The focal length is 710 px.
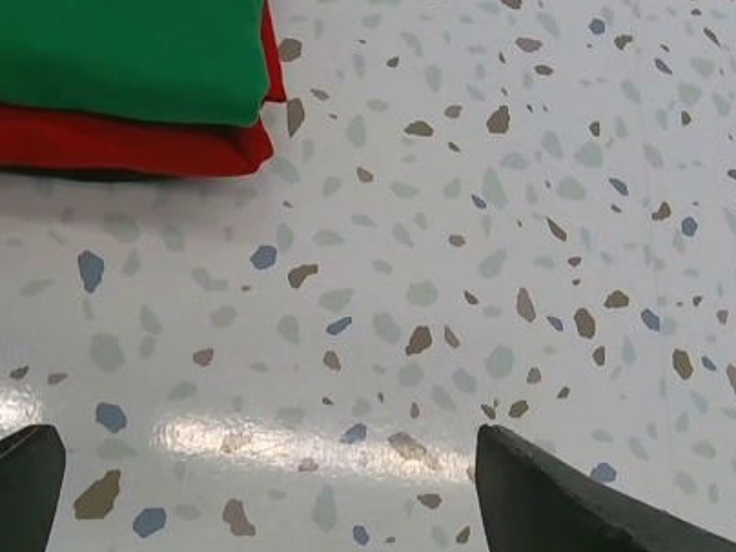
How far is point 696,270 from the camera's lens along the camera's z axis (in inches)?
18.99

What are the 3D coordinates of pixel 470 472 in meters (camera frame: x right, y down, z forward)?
(0.054, 0.104, 0.374)

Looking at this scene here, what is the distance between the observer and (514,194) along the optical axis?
450 millimetres

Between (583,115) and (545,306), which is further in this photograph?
(583,115)

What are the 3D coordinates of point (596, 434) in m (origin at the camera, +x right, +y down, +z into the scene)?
(0.129, 0.091, 0.411)

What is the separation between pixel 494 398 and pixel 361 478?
3.58 inches

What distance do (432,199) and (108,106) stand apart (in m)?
0.207

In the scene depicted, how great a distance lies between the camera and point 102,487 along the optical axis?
306 millimetres

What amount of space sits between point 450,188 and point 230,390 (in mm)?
183

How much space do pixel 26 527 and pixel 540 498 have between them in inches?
3.52

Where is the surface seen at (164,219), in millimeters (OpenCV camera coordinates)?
(-105, -29, 362)

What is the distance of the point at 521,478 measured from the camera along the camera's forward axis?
0.119m

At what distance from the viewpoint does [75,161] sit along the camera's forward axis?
0.299m

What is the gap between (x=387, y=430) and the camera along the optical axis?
366 mm

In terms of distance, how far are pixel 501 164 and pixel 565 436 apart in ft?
0.554

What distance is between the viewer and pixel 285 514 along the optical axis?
331mm

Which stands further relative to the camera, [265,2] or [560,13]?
[560,13]

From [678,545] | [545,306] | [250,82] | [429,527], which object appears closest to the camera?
[678,545]

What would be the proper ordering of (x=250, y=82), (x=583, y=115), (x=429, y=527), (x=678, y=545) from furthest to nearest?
1. (x=583, y=115)
2. (x=429, y=527)
3. (x=250, y=82)
4. (x=678, y=545)

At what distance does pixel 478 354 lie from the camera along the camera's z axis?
401 mm

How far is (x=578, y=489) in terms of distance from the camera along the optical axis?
107 millimetres

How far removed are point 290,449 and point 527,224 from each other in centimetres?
20.4

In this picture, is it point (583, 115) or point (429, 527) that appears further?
point (583, 115)
